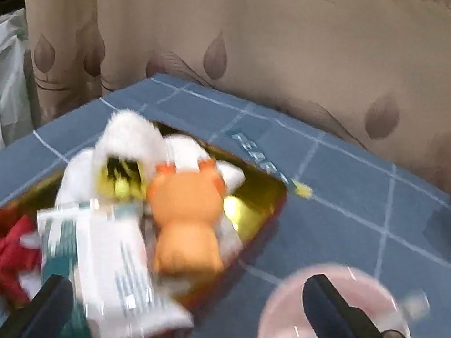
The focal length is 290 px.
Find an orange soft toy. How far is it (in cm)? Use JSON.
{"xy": [185, 200], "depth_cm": 19.6}
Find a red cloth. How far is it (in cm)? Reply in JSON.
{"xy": [11, 258], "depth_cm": 18.8}
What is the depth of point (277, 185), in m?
0.263
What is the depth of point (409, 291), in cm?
22.2
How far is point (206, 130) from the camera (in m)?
0.408
